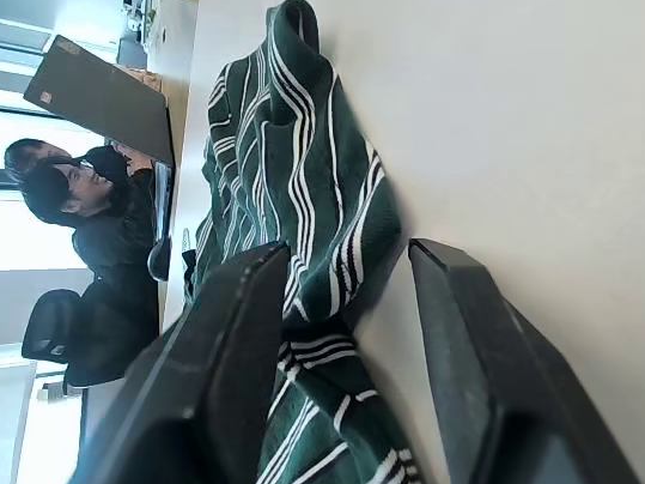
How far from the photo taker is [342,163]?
13.5 cm

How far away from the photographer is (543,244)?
0.252 feet

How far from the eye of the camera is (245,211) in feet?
0.76

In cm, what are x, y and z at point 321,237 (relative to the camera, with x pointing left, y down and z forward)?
(0.0, -0.2, 13.9)

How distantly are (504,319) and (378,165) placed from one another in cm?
7.3

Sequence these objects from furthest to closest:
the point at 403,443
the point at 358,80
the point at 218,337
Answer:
the point at 358,80
the point at 403,443
the point at 218,337

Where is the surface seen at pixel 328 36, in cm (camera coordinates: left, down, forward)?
(-0.3, -9.0, 16.0)

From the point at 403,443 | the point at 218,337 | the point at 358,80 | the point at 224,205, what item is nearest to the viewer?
the point at 218,337

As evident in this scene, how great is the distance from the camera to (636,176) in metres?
0.07

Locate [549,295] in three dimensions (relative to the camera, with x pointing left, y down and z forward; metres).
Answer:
(-0.048, 0.011, 0.075)

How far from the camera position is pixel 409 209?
107mm

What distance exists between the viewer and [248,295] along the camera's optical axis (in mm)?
71

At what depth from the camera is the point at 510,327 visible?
6.1cm

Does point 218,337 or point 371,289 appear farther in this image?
point 371,289

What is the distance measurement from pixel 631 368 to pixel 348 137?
0.10 meters

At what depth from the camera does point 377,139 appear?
124 mm

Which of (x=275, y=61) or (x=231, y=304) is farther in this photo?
(x=275, y=61)

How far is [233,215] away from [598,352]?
22.4cm

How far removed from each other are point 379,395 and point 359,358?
0.01 meters

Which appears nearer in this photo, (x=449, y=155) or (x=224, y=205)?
(x=449, y=155)

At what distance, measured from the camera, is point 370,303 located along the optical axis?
11.5 cm

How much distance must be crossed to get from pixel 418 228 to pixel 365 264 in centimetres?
2.0

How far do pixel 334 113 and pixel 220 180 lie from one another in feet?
0.56
